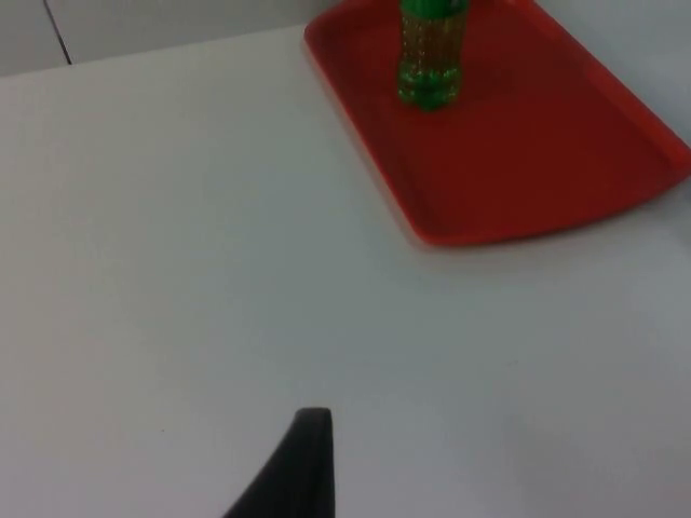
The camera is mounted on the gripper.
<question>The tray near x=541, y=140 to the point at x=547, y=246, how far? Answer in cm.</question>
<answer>12.5</answer>
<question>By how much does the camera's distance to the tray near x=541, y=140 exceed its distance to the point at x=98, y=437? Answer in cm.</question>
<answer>17.2</answer>
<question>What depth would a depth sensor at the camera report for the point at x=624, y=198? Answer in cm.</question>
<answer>53.9</answer>
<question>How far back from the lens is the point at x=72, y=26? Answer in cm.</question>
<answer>65.8</answer>
